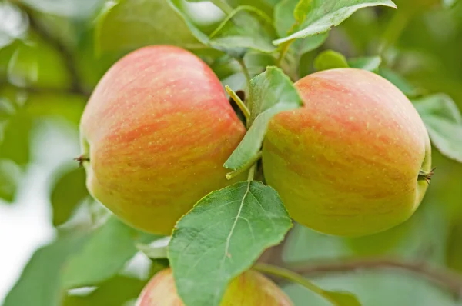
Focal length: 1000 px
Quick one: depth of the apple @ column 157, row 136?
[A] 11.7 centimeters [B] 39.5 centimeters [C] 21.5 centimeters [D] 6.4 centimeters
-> B
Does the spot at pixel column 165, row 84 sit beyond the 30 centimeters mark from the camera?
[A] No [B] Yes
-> B
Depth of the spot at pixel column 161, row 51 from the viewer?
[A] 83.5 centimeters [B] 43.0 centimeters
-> B
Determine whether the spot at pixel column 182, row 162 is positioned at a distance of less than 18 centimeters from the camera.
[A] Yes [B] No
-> B
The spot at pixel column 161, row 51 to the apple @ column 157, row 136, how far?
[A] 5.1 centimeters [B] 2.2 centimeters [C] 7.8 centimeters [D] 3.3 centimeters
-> A
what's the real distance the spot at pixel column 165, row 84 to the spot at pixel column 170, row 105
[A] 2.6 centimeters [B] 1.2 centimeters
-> B
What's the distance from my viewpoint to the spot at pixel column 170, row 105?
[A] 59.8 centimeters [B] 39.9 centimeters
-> B
